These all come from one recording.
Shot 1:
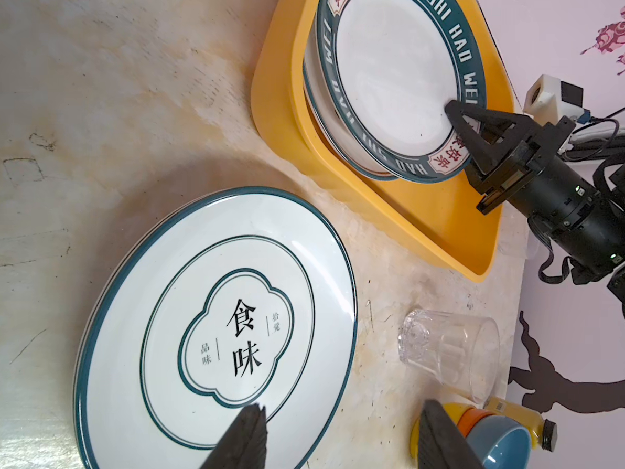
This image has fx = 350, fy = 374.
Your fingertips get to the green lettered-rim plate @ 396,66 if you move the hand 6.1 cm right, 6.3 cm up and 29.7 cm forward.
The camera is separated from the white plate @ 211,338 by 22.8 cm.
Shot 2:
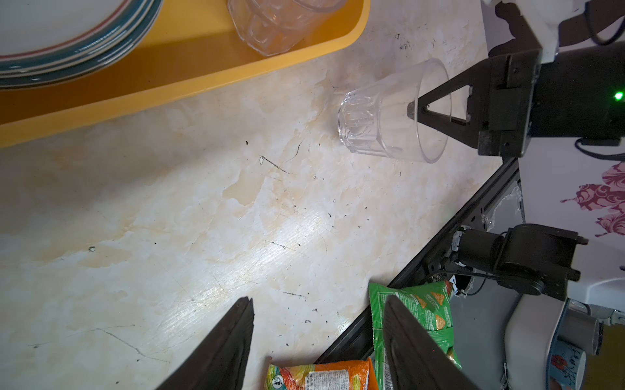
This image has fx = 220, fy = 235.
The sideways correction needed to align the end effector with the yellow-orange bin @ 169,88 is 7.9 cm left.
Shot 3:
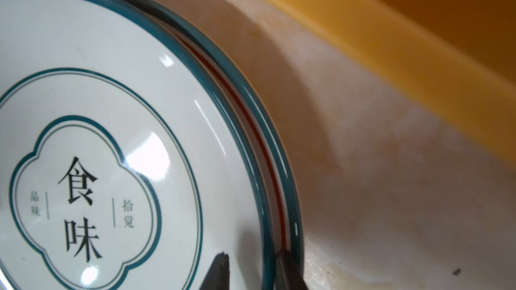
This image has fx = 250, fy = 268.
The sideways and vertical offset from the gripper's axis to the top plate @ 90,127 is 7.5 cm left and 3.3 cm up.
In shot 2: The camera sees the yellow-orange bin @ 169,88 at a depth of 12.0 cm.
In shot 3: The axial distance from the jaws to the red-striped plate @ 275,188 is 0.9 cm.
